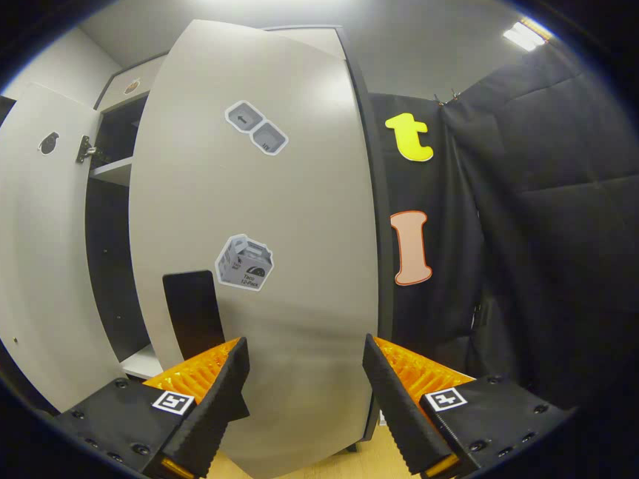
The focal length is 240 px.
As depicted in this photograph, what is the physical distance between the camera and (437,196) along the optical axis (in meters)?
0.879

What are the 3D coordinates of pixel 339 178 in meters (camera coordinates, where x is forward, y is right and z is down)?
(0.261, 0.024, -0.080)

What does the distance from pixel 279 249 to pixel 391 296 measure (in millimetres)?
155

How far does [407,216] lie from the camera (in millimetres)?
848

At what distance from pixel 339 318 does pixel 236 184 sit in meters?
0.207

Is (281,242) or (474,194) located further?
(474,194)

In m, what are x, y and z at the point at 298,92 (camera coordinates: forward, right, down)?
(0.248, -0.024, -0.217)

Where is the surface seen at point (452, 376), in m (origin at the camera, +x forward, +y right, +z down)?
(0.081, 0.065, 0.074)

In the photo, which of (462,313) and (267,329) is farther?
(462,313)

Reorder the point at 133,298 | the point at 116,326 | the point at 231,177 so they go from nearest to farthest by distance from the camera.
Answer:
the point at 231,177 < the point at 116,326 < the point at 133,298

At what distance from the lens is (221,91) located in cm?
22.5

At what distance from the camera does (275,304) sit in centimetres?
24.3

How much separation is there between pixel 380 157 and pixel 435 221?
0.706m

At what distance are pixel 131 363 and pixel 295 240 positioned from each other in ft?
1.587

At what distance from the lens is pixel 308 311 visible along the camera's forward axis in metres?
0.252

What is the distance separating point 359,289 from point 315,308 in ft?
0.186

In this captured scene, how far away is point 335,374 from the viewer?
10.29 inches

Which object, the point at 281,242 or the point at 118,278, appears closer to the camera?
the point at 281,242

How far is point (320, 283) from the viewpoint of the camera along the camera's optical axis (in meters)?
0.255

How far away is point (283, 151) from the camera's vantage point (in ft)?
0.803

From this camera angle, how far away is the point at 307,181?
0.826ft

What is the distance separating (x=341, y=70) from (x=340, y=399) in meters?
0.543

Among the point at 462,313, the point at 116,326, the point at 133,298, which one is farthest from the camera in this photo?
the point at 462,313
